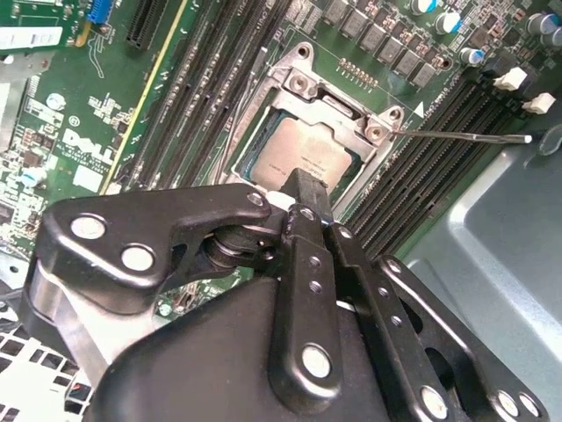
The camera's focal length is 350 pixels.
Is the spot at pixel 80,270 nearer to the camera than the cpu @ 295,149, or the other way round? That would be the spot at pixel 80,270.
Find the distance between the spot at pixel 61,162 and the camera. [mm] 189 mm from the camera.
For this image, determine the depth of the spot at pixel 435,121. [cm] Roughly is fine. Somewhere near 18 cm.
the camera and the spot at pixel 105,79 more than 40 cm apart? no
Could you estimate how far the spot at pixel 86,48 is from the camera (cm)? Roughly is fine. Depth: 16 cm.
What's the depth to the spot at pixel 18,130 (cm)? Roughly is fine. It's roughly 18 cm from the lens.
